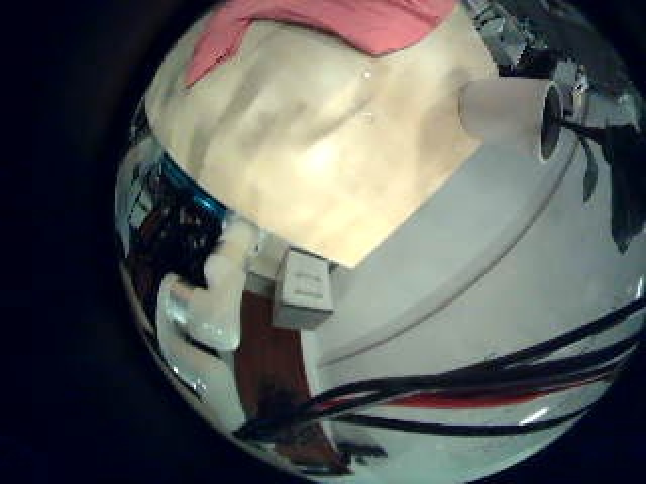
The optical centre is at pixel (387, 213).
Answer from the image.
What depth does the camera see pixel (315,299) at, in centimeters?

That's 96.2 cm.

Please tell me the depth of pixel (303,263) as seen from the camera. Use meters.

1.111 m from the camera.

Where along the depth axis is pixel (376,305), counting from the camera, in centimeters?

Around 87.0 cm.

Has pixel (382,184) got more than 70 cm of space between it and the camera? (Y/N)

N

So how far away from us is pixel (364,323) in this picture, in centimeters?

I'd say 85.4 cm.

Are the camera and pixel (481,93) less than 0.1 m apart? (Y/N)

N

